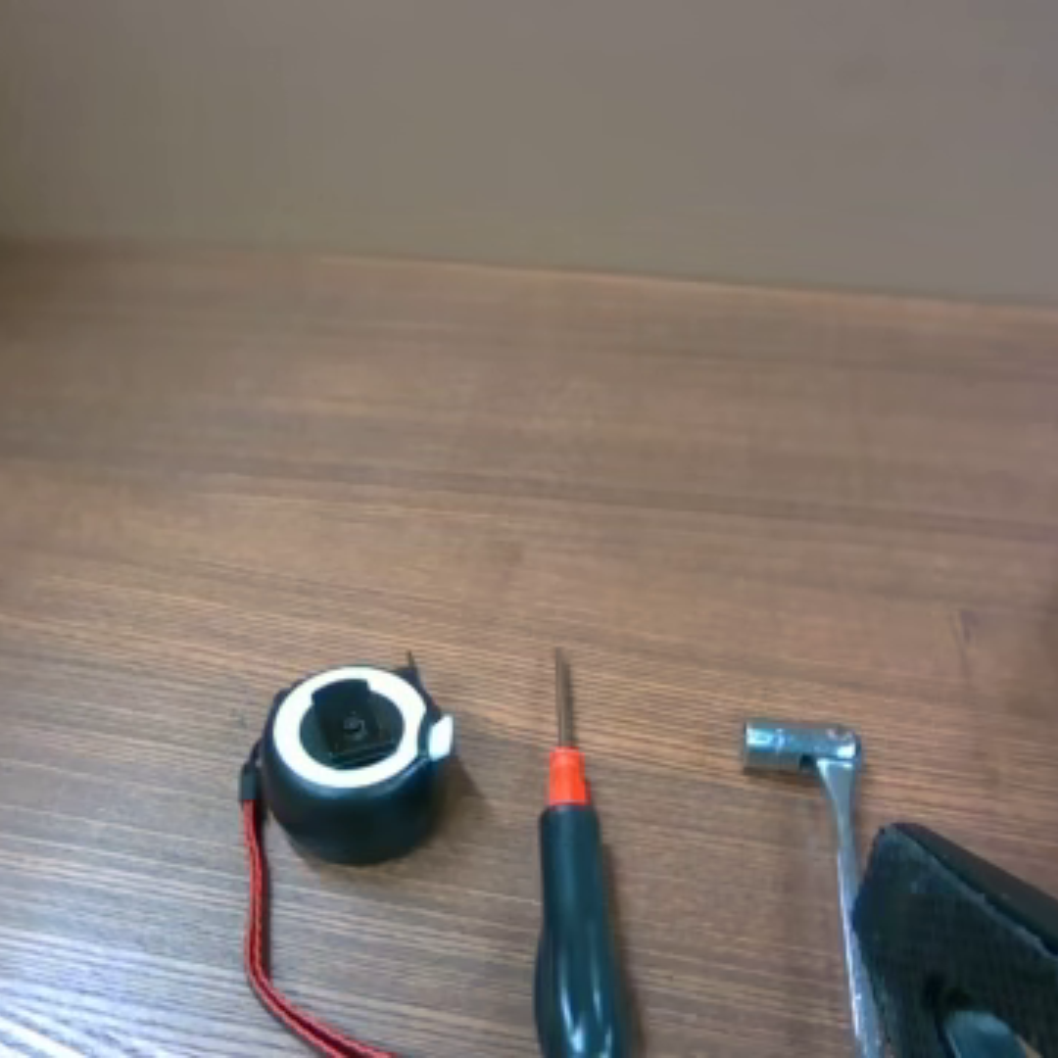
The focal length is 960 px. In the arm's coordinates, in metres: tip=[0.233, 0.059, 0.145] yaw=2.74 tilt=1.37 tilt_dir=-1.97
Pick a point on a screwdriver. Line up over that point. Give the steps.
Screwdriver: pixel (580, 1015)
Spot straight below the gripper: below the picture
Offset right in the picture ≈ 0.034 m
Offset up in the picture ≈ 0.050 m
Picture right, in the arm's axes = (cos(yaw), sin(yaw)) = (cos(2.74), sin(2.74)) = (-0.920, 0.391)
Picture up, in the arm's axes = (-sin(yaw), cos(yaw)) = (-0.391, -0.920)
Move = offset right × picture right + offset up × picture up = 0.034 × (-0.920, 0.391) + 0.050 × (-0.391, -0.920) = (-0.051, -0.033) m
New position = tip + move = (0.233, 0.059) + (-0.051, -0.033) = (0.182, 0.026) m
Length of the move = √((-0.051)² + (-0.033)²) = 0.061 m
Lined up before moving (within 0.02 m)? 0.061 ≥ 0.02, so no
